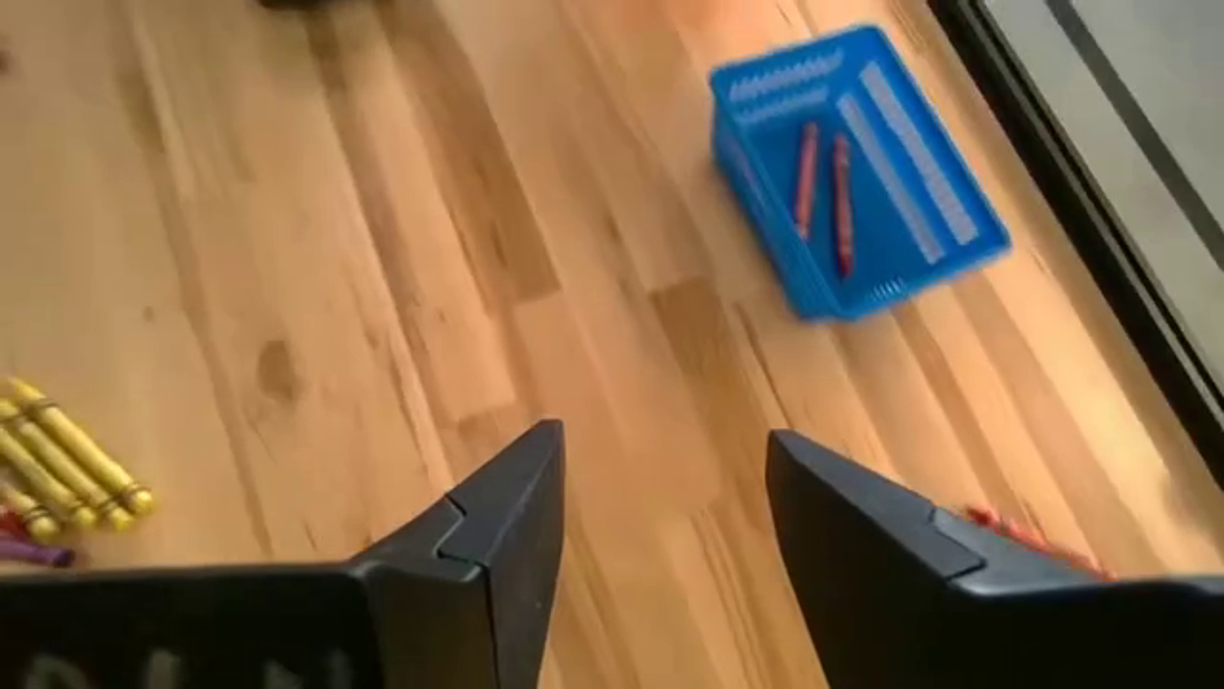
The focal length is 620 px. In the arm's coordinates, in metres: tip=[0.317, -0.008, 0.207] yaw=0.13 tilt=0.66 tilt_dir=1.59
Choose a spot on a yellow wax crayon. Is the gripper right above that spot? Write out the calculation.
Yellow wax crayon: pixel (65, 469)
Going straight down, the gripper lands at: (608, 507)
Offset right in the image ≈ -0.254 m
Offset up in the image ≈ 0.014 m
Image right, in the arm's axes = (cos(yaw), sin(yaw)) = (cos(0.13), sin(0.13)) = (0.992, 0.130)
Image up, in the arm's axes = (-sin(yaw), cos(yaw)) = (-0.130, 0.992)
Move = offset right × image right + offset up × image up = -0.254 × (0.992, 0.130) + 0.014 × (-0.130, 0.992) = (-0.254, -0.019) m
New position = tip + move = (0.317, -0.008) + (-0.254, -0.019) = (0.063, -0.027) m
Distance to move = √((-0.254)² + (-0.019)²) = 0.255 m
Lined up (within 0.02 m)? 0.255 ≥ 0.02, so no
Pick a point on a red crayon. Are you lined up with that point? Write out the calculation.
Red crayon: pixel (806, 194)
Going straight down, the gripper lands at: (608, 507)
Offset right in the image ≈ 0.115 m
Offset up in the image ≈ 0.181 m
Image right, in the arm's axes = (cos(yaw), sin(yaw)) = (cos(0.13), sin(0.13)) = (0.992, 0.130)
Image up, in the arm's axes = (-sin(yaw), cos(yaw)) = (-0.130, 0.992)
Move = offset right × image right + offset up × image up = 0.115 × (0.992, 0.130) + 0.181 × (-0.130, 0.992) = (0.091, 0.195) m
New position = tip + move = (0.317, -0.008) + (0.091, 0.195) = (0.408, 0.187) m
Distance to move = √(0.091² + 0.195²) = 0.215 m
Lined up (within 0.02 m)? 0.215 ≥ 0.02, so no
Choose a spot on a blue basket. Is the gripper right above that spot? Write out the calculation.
Blue basket: pixel (834, 83)
Going straight down, the gripper lands at: (608, 507)
Offset right in the image ≈ 0.133 m
Offset up in the image ≈ 0.249 m
Image right, in the arm's axes = (cos(yaw), sin(yaw)) = (cos(0.13), sin(0.13)) = (0.992, 0.130)
Image up, in the arm's axes = (-sin(yaw), cos(yaw)) = (-0.130, 0.992)
Move = offset right × image right + offset up × image up = 0.133 × (0.992, 0.130) + 0.249 × (-0.130, 0.992) = (0.100, 0.264) m
New position = tip + move = (0.317, -0.008) + (0.100, 0.264) = (0.417, 0.256) m
Distance to move = √(0.100² + 0.264²) = 0.282 m
Lined up (within 0.02 m)? 0.282 ≥ 0.02, so no
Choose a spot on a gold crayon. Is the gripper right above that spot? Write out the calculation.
Gold crayon: pixel (41, 408)
Going straight down, the gripper lands at: (608, 507)
Offset right in the image ≈ -0.271 m
Offset up in the image ≈ 0.041 m
Image right, in the arm's axes = (cos(yaw), sin(yaw)) = (cos(0.13), sin(0.13)) = (0.992, 0.130)
Image up, in the arm's axes = (-sin(yaw), cos(yaw)) = (-0.130, 0.992)
Move = offset right × image right + offset up × image up = -0.271 × (0.992, 0.130) + 0.041 × (-0.130, 0.992) = (-0.274, 0.005) m
New position = tip + move = (0.317, -0.008) + (-0.274, 0.005) = (0.043, -0.003) m
Distance to move = √((-0.274)² + 0.005²) = 0.274 m
Lined up (within 0.02 m)? 0.274 ≥ 0.02, so no
